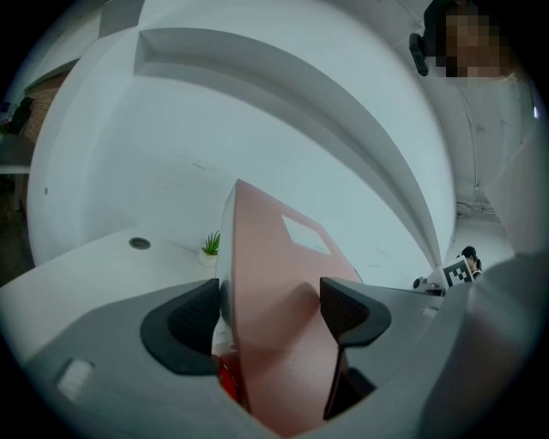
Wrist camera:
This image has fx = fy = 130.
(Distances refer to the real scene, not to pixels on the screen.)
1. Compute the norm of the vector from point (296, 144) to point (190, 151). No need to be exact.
About 386 mm
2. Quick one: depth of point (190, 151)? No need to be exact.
About 362 mm
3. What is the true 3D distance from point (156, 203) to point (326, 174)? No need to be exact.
About 657 mm
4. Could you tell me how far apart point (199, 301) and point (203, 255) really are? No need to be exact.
About 376 mm
